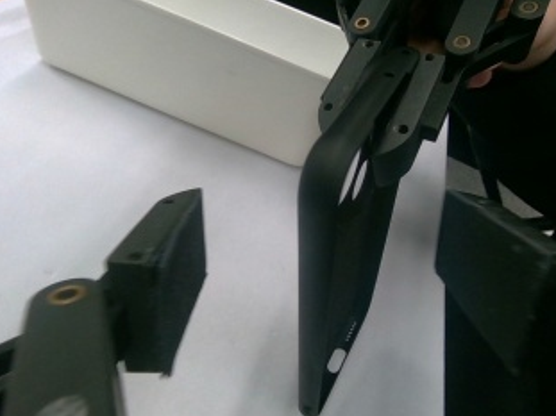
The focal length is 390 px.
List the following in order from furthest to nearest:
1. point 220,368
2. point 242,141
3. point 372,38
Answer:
point 242,141, point 220,368, point 372,38

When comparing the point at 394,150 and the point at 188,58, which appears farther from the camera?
the point at 188,58

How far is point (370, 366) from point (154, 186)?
0.640 ft

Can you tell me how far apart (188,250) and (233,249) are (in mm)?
181

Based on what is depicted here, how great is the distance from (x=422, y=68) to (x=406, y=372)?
0.633 feet

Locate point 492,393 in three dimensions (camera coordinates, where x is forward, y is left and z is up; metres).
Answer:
(0.250, -0.141, -0.122)

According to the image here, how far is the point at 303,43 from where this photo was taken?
1.169ft

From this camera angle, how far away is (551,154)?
25.1cm

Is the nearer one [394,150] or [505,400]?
[394,150]

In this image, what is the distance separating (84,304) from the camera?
0.068 m

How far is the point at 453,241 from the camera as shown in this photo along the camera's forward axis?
0.100 meters

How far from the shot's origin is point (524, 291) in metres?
0.073

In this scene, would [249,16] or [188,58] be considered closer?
[188,58]

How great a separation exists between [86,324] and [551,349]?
8.4 cm

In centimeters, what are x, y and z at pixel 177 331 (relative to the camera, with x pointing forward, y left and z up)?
(8.7, 2.3, -2.8)

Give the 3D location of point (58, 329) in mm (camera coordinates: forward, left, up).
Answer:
(62, 35, -19)

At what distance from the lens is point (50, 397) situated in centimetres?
4.9

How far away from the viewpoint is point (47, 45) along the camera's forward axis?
0.332 meters

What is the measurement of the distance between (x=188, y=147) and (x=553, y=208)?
0.947 ft

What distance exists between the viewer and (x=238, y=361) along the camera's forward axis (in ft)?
0.721

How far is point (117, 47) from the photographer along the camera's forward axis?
31.1cm

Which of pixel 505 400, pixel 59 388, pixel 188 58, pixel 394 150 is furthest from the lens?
pixel 188 58

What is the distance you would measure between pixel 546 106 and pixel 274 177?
195 millimetres
